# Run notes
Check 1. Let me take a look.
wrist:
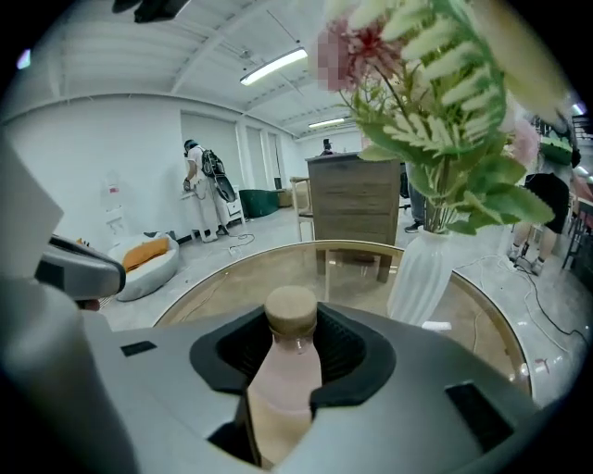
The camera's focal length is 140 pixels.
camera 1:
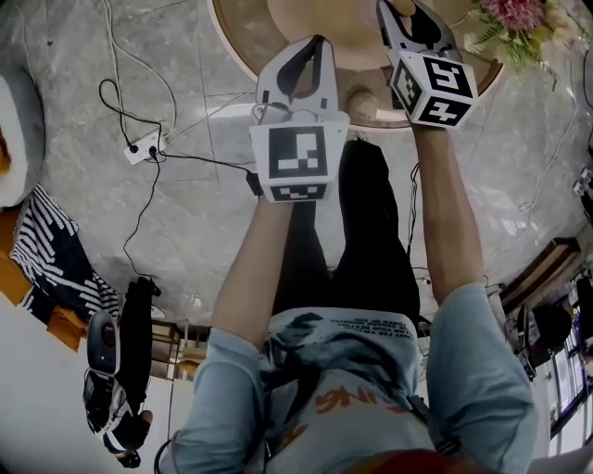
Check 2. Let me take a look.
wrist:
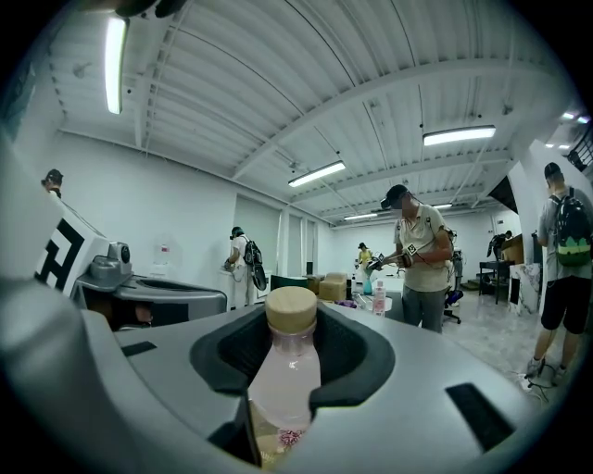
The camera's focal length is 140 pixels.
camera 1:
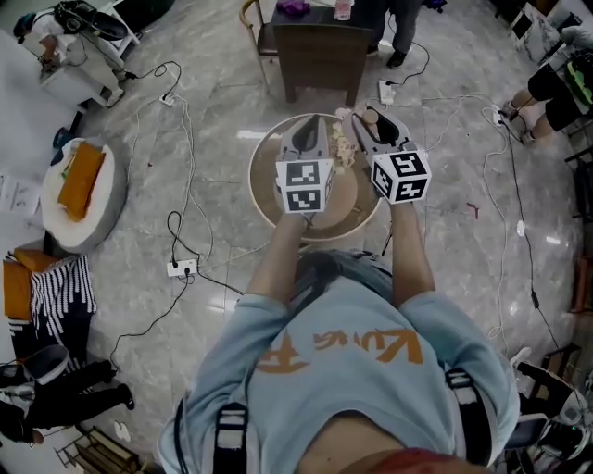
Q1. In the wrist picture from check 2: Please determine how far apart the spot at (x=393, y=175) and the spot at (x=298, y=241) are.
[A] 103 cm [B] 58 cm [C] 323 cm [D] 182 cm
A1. C

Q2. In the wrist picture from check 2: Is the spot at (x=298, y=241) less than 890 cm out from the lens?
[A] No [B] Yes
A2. B

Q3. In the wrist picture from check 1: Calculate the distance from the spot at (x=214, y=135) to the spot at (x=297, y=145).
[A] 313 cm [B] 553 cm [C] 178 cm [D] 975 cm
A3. A

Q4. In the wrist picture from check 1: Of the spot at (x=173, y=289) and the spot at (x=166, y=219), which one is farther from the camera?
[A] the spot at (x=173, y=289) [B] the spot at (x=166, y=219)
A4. B

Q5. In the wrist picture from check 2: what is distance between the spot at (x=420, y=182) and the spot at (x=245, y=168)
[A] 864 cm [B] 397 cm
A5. B

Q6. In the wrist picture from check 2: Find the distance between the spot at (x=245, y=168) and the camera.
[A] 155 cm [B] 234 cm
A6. B

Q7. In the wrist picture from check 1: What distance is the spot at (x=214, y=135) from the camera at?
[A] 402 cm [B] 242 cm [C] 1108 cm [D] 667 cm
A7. B

